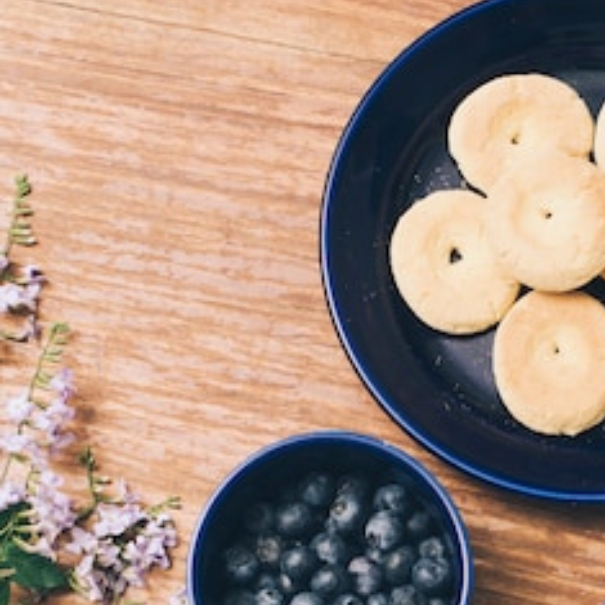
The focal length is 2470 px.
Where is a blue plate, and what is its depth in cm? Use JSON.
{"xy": [595, 68], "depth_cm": 89.9}
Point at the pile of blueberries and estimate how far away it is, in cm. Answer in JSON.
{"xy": [338, 588], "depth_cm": 85.9}
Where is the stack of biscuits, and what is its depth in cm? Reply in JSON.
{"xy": [601, 230], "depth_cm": 86.6}
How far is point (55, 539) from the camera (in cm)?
88.9
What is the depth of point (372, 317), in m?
0.88
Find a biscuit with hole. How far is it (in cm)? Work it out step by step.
Location: (516, 124)
Edges: (449, 145), (585, 106)
Size in the image = √((585 - 449)² + (145 - 106)²) = 141 px
True size ≈ 5.1 cm
Distance = focal length · true size / size in the image = 2470 · 5.1 / 141 = 89.3 cm
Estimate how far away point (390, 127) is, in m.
0.88
